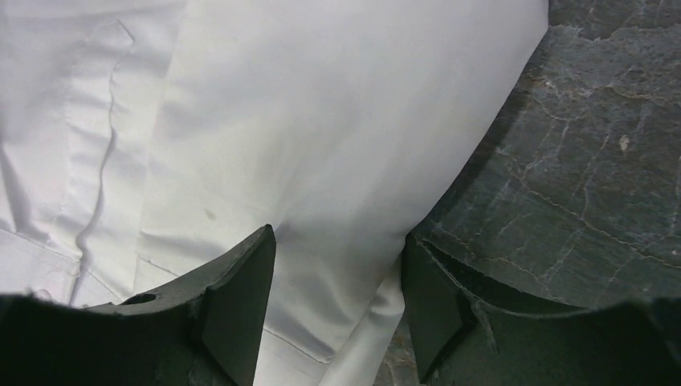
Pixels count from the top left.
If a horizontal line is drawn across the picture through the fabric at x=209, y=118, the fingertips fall below it.
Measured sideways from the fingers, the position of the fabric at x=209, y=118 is 6 centimeters left.
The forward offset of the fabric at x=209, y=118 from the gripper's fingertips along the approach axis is 4 centimeters.
